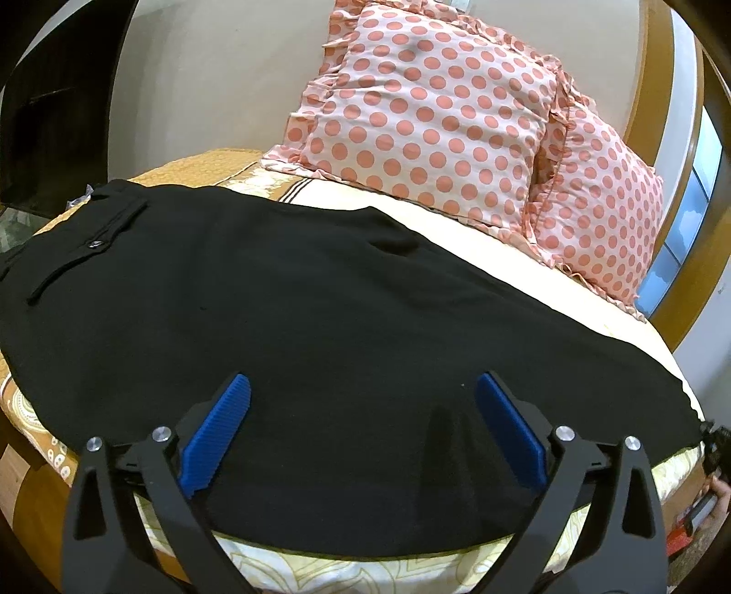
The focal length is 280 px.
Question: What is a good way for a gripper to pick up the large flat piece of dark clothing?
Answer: Pinch a fold or edge

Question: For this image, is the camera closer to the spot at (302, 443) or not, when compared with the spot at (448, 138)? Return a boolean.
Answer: True

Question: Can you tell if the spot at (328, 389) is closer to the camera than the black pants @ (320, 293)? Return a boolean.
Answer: True

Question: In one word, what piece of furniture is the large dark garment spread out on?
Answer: Bed

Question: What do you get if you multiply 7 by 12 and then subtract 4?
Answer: 80

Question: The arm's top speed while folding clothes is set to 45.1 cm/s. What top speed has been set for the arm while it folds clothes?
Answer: 45.1 cm/s

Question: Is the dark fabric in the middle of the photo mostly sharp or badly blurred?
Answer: Mostly sharp

